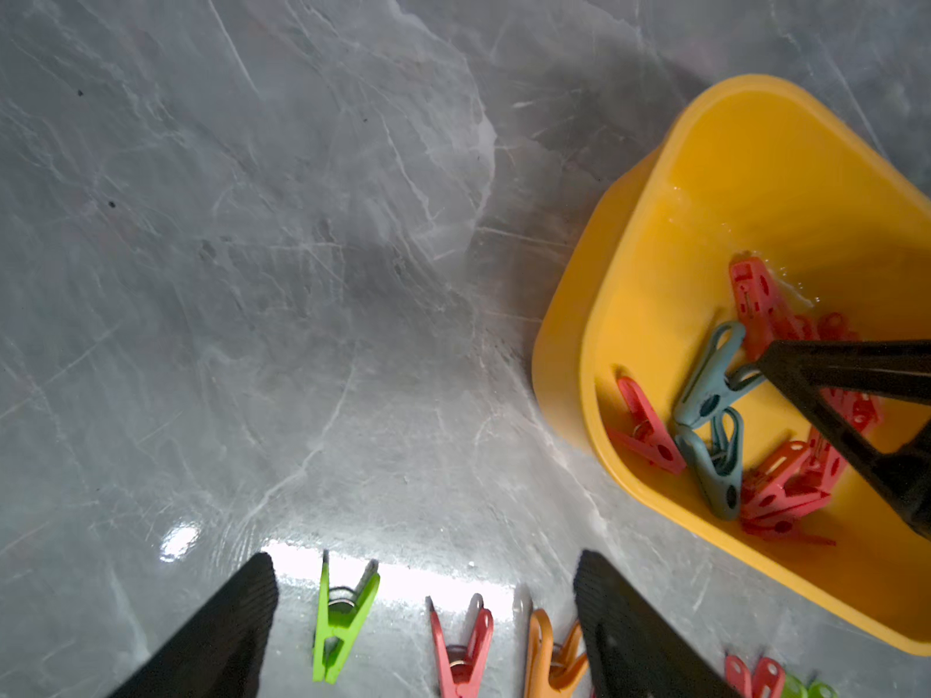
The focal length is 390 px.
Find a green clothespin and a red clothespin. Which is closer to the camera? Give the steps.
Green clothespin: pixel (341, 614), depth: about 18.0 cm
Red clothespin: pixel (651, 442), depth: about 20.0 cm
Comparison: 18.0 < 20.0
Closer: green clothespin
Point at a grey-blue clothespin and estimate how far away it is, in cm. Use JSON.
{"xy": [714, 388], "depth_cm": 20.3}
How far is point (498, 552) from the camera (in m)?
0.199
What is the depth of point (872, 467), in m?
0.130
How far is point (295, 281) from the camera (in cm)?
17.8
